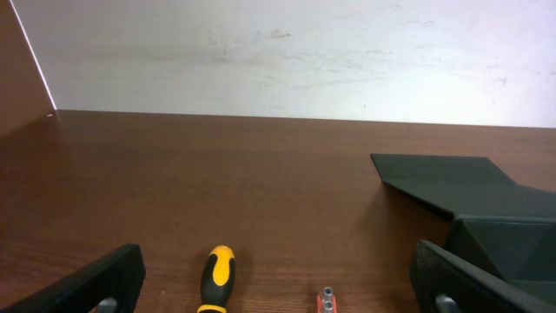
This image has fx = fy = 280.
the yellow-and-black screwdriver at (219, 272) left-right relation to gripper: Left
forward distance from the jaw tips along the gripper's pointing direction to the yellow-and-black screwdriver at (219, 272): 4.3 inches
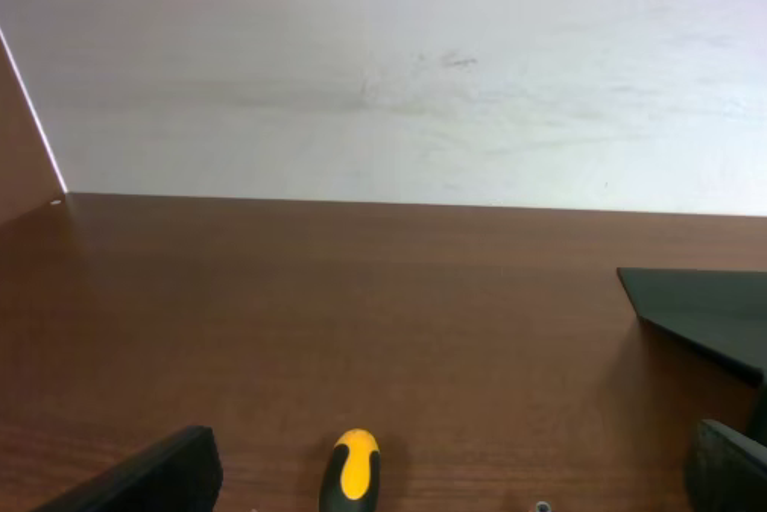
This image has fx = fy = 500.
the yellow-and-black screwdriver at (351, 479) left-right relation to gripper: Left
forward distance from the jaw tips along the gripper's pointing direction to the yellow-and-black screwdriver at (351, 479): 4.2 inches
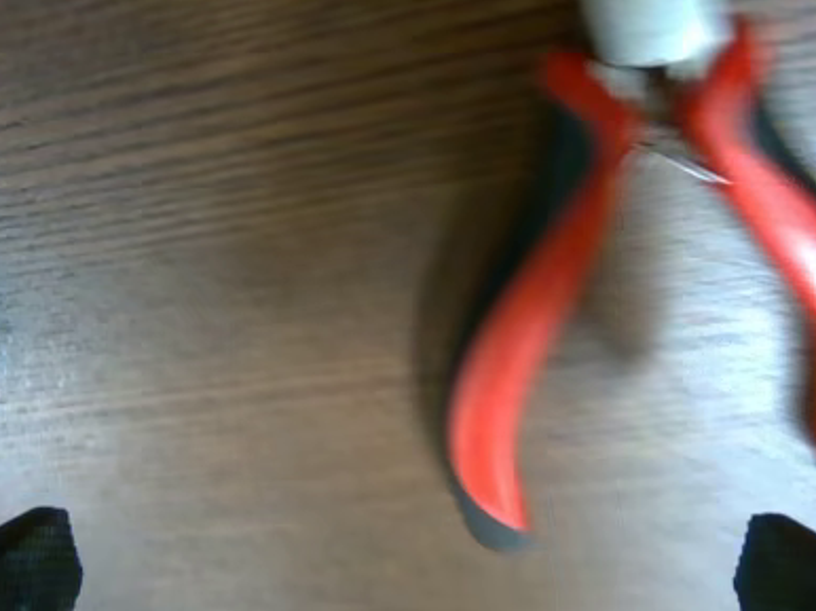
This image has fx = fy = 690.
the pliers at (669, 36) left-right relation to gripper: Right
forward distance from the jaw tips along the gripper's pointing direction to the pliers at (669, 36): 0.3 inches
